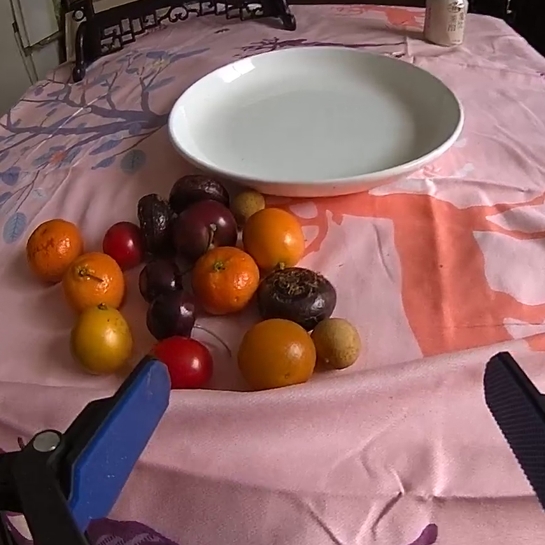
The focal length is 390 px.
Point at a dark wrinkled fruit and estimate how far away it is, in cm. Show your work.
Pixel: (297, 297)
Endpoints: (258, 286), (334, 307)
Apparent span = sqrt((334 - 258)**2 + (307 - 286)**2) = 79 px
Physical span ~ 4.1 cm
Distance from the camera = focal length * physical span / apparent span = 390 * 4.1 / 79 = 20.2 cm
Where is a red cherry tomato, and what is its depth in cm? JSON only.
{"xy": [184, 362], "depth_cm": 16.8}
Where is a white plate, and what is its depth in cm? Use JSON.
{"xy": [315, 122], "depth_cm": 33.9}
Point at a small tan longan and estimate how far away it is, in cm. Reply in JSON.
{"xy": [335, 343], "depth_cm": 18.1}
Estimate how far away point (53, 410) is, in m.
0.134
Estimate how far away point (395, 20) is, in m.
0.624
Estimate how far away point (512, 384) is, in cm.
8.9
